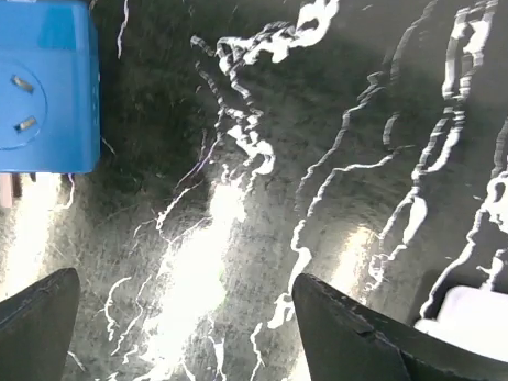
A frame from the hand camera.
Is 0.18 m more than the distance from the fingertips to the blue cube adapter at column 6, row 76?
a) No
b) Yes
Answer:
b)
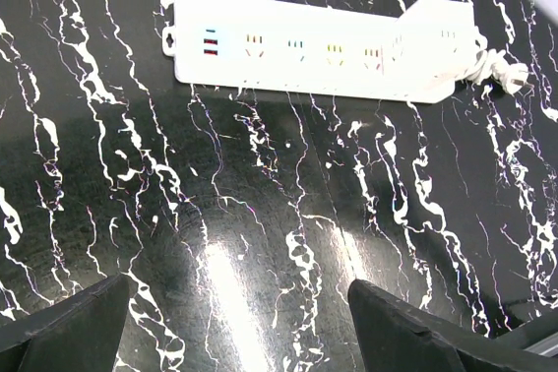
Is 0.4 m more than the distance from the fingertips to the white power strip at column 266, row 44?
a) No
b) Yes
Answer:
b)
